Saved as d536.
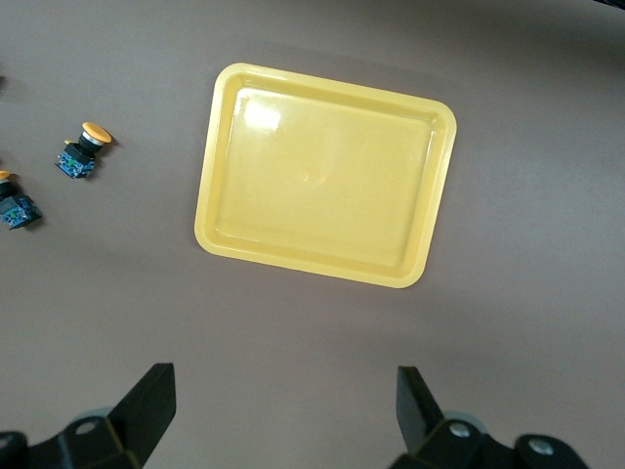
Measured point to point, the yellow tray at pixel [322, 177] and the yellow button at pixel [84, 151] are 0.339 meters apart.
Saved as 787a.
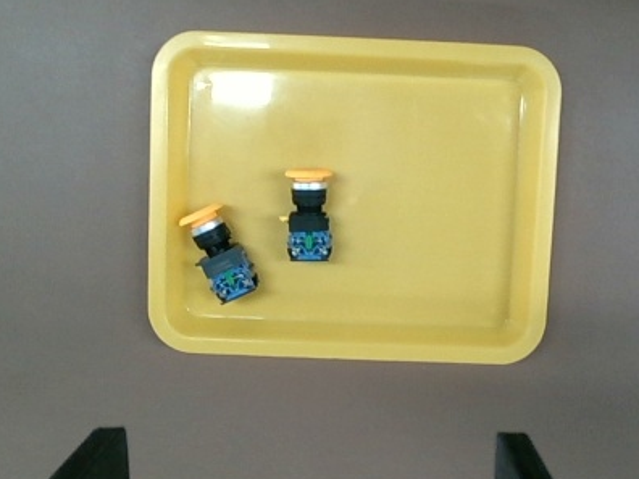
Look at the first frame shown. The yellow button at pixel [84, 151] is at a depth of 0.529 meters.
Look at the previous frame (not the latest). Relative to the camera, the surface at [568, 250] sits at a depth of 0.565 meters.
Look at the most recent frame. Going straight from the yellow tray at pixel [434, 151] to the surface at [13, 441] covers 0.455 meters.
